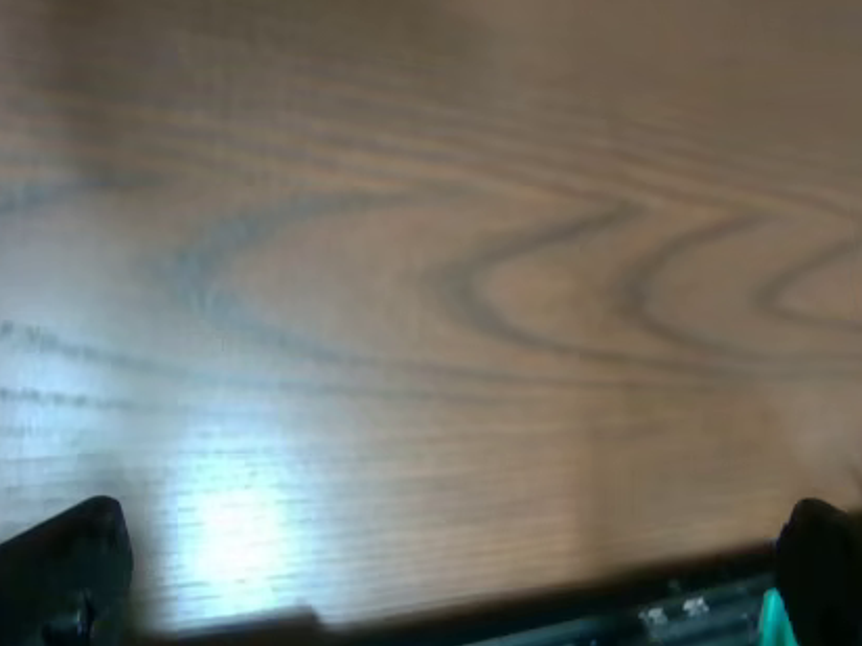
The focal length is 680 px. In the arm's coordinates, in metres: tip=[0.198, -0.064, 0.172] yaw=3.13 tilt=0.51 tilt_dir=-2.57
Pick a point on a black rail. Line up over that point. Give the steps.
Black rail: pixel (655, 619)
Spot straight below the gripper: (239, 301)
Error right in the image ≈ 0.209 m
Error up in the image ≈ -0.191 m
Image right, in the arm's axes = (cos(yaw), sin(yaw)) = (cos(3.13), sin(3.13)) = (-1.000, 0.012)
Image up, in the arm's axes = (-sin(yaw), cos(yaw)) = (-0.012, -1.000)
Move = error right * image right + error up * image up = 0.209 * (-1.000, 0.012) + (-0.191) * (-0.012, -1.000) = (-0.207, 0.194) m
New position = tip + move = (0.198, -0.064) + (-0.207, 0.194) = (-0.009, 0.130) m
Length of the move = sqrt((-0.207)^2 + 0.194^2) = 0.284 m
Lined up before the move (within 0.02 m)? 0.284 >= 0.02, so no
